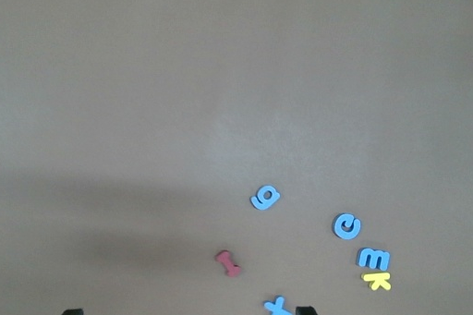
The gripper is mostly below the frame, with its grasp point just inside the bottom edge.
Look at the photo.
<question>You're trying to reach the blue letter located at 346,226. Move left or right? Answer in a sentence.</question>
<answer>To line up with the blue letter located at 346,226, the gripper must shift right.</answer>
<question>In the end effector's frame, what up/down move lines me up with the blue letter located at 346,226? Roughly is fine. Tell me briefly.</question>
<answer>Shift 3 cm down.</answer>
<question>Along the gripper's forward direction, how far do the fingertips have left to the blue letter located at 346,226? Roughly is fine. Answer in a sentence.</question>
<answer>Along where the gripper points, the separation between its tips and the blue letter located at 346,226 is 28 cm.</answer>
